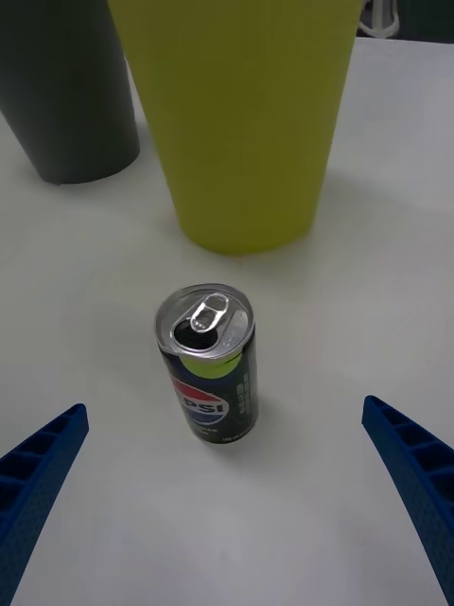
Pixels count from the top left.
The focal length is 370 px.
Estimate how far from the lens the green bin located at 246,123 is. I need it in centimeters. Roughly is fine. 27 centimeters
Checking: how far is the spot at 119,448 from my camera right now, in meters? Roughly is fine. 0.25 meters
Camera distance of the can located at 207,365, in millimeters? 181 millimeters
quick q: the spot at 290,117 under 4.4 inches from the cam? no
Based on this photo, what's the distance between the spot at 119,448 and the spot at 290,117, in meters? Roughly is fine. 0.26 meters
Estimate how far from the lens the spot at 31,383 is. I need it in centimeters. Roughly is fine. 29 centimeters
